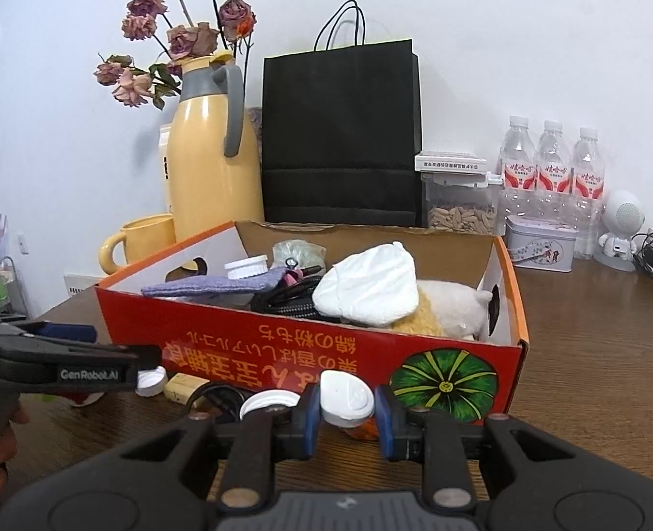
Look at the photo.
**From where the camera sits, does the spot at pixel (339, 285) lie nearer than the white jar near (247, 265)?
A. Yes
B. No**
A

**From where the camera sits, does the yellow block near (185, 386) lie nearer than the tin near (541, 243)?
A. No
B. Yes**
B

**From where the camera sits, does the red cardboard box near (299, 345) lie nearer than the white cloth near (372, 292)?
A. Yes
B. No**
A

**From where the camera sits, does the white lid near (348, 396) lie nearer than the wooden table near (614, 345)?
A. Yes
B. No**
A

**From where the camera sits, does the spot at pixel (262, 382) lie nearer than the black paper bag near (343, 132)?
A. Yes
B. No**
A

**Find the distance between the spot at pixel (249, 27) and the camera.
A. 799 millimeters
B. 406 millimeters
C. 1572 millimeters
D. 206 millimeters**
B

